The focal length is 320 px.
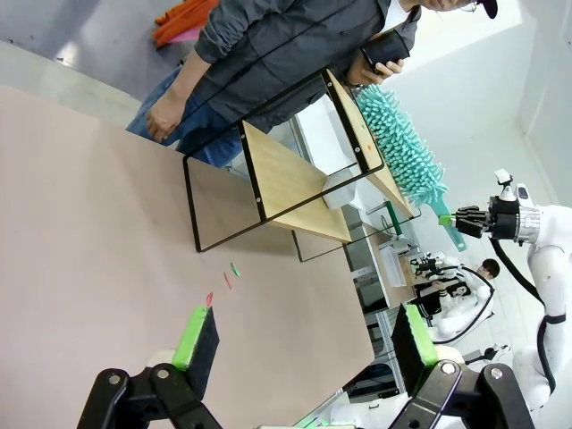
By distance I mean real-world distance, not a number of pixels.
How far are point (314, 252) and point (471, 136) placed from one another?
3614 mm

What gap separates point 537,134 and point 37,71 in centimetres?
470.2

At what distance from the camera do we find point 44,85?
1.15 meters

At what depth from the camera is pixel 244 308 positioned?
2.138 feet

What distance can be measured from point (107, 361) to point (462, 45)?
3.07 meters

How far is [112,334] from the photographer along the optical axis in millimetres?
381

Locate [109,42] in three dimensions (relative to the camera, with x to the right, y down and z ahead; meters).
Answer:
(-1.239, -1.278, 1.675)

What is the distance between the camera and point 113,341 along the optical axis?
1.240 ft

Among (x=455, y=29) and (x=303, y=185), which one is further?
(x=455, y=29)

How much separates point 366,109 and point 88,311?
1.963ft

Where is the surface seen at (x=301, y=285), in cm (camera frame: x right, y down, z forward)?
(2.6, 15.4, 90.1)

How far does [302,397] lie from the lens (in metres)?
0.69

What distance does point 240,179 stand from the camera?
0.85 m

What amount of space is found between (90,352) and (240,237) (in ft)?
1.48

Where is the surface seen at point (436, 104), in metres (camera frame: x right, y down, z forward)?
(1.477, -1.302, 2.913)

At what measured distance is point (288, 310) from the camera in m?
0.79

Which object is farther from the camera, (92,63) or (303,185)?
(92,63)

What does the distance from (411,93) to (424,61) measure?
1.289 ft

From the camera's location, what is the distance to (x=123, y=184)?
0.50 metres

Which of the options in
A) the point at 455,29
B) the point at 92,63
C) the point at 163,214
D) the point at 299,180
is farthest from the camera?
the point at 455,29

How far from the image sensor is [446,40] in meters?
2.15

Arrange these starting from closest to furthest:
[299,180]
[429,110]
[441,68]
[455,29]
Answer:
[299,180] → [455,29] → [441,68] → [429,110]

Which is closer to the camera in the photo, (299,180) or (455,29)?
(299,180)
